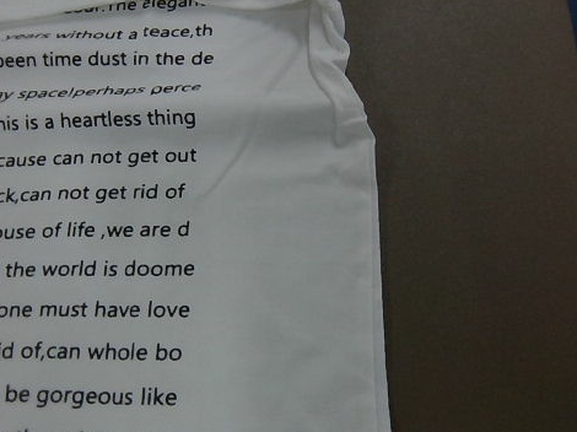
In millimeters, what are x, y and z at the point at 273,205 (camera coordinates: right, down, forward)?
(-8, -6, 316)

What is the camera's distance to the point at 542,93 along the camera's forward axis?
0.316 meters

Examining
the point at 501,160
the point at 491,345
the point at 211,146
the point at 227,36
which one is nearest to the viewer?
the point at 491,345

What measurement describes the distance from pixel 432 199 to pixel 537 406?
11.6 centimetres

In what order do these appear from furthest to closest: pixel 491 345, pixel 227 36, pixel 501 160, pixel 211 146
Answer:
pixel 227 36 > pixel 211 146 > pixel 501 160 > pixel 491 345

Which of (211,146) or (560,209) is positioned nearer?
(560,209)

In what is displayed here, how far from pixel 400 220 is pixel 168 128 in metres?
0.143

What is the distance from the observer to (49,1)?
0.371m

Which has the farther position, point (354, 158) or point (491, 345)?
point (354, 158)

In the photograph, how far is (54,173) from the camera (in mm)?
336

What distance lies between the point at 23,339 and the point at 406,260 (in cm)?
21.0

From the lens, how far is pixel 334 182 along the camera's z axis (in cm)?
31.4

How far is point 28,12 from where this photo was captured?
37.1cm

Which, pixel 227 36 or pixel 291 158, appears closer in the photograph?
pixel 291 158

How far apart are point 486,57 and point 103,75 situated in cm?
22.9

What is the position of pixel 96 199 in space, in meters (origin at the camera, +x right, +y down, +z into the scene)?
(-0.110, -0.009, 0.328)

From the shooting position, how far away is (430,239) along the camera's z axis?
0.985 feet

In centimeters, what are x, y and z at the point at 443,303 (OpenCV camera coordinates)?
(8.0, 4.5, 29.0)

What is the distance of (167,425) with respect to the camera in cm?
28.8

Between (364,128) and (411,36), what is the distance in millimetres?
70

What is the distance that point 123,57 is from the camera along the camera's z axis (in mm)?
350

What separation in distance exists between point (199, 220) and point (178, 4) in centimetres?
14.5

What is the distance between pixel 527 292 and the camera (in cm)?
28.6
